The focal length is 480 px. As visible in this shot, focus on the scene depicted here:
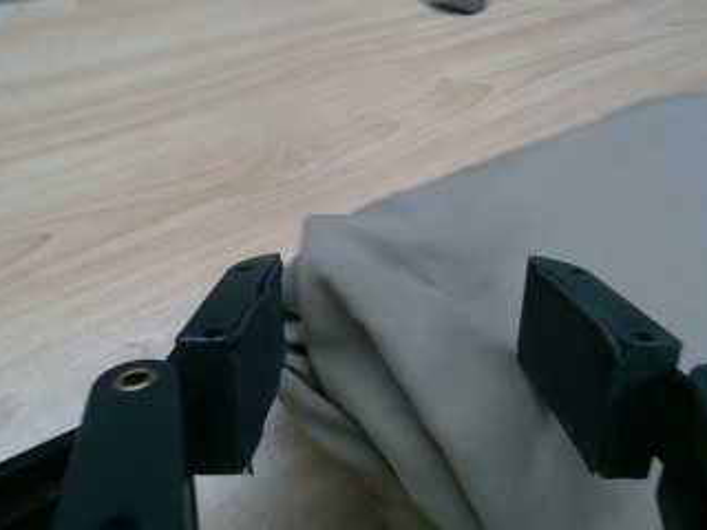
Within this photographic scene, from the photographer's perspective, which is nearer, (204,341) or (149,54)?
(204,341)

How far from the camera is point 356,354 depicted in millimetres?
125

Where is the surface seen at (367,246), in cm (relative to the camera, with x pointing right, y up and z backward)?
(0.4, 0.6, -14.8)

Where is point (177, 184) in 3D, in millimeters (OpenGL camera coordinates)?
(-76, 35, -208)

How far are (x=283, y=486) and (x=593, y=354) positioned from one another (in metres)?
0.11

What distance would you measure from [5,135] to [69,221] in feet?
0.20

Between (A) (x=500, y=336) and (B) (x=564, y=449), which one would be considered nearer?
(B) (x=564, y=449)

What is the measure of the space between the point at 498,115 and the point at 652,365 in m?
0.21

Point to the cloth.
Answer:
(551, 208)

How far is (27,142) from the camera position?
0.698 feet

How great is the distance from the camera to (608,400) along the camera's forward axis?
7.1cm

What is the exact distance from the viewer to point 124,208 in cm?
19.9

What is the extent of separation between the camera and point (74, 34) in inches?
10.21

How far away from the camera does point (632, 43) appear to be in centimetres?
31.6

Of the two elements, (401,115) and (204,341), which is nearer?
(204,341)

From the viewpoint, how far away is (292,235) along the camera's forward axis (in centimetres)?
20.0

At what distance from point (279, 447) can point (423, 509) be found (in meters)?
0.07

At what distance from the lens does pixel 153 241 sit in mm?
191
